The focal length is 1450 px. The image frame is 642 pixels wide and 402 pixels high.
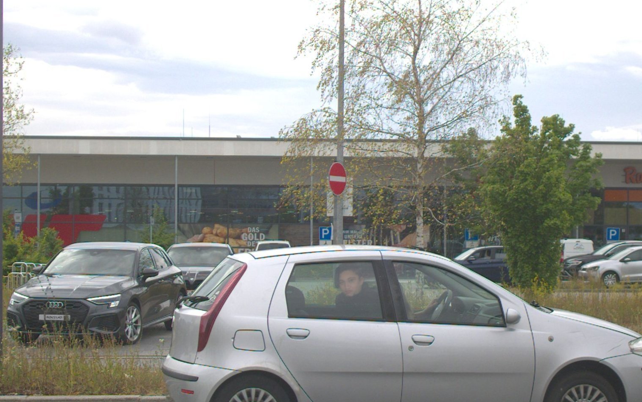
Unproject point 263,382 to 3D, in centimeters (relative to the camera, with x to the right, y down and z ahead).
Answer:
(-41, 127, 1027)

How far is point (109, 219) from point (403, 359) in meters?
62.8

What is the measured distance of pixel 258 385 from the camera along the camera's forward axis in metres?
10.3

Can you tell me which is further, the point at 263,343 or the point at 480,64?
the point at 480,64

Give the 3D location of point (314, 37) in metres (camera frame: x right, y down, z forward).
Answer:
(-0.13, -3.16, 28.28)

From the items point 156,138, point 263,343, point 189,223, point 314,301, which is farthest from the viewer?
point 189,223

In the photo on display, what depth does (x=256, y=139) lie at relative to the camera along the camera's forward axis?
224 feet

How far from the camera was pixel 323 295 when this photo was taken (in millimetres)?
11670

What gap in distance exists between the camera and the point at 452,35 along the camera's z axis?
27.2 m

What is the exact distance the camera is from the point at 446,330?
34.4ft

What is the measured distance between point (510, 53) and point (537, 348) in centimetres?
1753

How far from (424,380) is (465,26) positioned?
17.6 meters

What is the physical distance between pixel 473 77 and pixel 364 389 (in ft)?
60.1

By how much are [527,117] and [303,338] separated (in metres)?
23.0

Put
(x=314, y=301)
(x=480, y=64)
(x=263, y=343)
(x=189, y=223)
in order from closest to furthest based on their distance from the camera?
1. (x=263, y=343)
2. (x=314, y=301)
3. (x=480, y=64)
4. (x=189, y=223)

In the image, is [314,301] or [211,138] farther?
[211,138]

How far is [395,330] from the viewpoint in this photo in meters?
10.5

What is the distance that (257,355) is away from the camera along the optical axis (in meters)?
10.3

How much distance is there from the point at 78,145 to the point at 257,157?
9568mm

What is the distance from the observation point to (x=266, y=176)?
72.9 metres

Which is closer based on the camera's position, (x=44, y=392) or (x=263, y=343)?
(x=263, y=343)

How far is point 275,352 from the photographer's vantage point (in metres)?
10.3

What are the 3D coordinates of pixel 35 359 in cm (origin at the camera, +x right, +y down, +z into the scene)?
(-264, 145, 1340)
